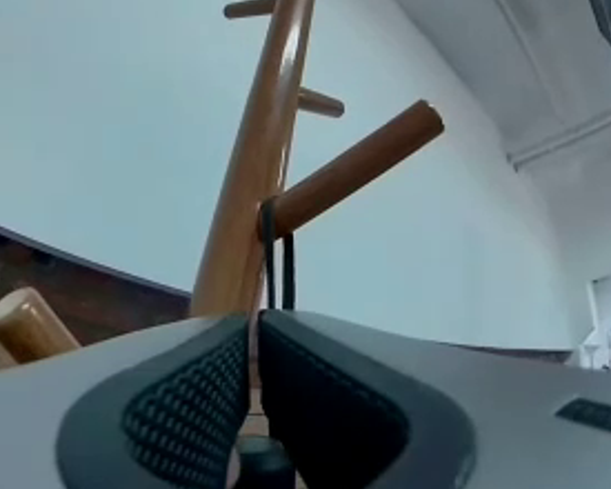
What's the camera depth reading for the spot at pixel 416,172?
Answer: 121.0cm
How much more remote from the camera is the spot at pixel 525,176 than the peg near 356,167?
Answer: 275.6cm
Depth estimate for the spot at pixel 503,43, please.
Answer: 186.9cm
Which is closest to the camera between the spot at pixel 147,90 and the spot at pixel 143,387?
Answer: the spot at pixel 143,387
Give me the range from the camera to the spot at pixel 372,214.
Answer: 93.2cm
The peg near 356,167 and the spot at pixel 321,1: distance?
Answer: 121.5cm
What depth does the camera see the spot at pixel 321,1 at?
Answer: 102.6cm
